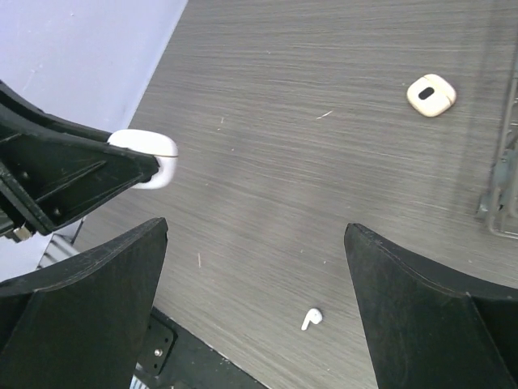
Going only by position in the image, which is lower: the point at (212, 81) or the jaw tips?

the jaw tips

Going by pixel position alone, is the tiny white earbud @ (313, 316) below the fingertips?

yes

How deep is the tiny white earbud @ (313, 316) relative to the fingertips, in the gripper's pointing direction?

52 mm

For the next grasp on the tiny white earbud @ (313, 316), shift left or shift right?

right

